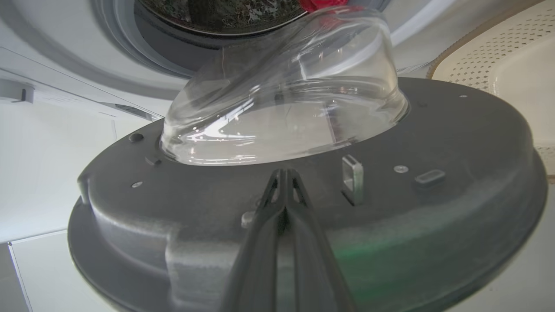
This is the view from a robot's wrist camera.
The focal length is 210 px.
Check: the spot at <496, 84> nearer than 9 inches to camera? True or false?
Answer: false
